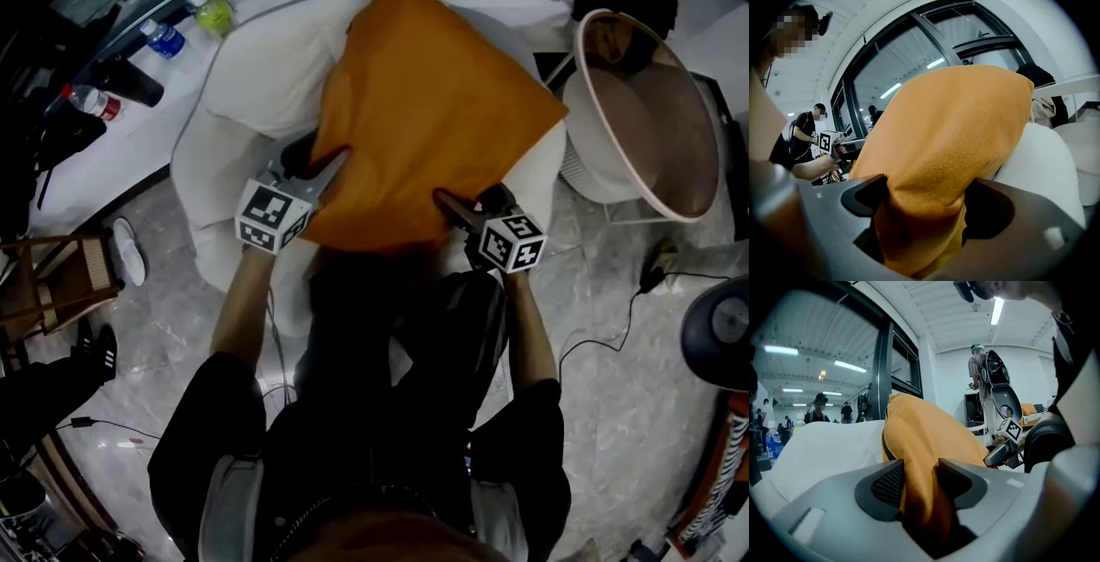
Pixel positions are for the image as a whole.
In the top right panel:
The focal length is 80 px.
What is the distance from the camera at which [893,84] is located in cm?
329.4

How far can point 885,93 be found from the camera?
323.8cm

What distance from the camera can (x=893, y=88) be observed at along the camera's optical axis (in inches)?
124.03

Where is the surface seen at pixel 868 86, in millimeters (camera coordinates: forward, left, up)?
(2637, 2195, 2051)

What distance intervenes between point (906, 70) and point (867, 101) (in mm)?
2388

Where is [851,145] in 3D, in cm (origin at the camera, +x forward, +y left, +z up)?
(20.7, 22.1, -2.1)

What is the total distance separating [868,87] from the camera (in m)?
2.658

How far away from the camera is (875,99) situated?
370.0 cm

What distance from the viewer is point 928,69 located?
2998 millimetres

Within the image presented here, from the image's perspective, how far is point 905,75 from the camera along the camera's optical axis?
2.997m

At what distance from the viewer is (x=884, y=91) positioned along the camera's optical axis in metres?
3.500
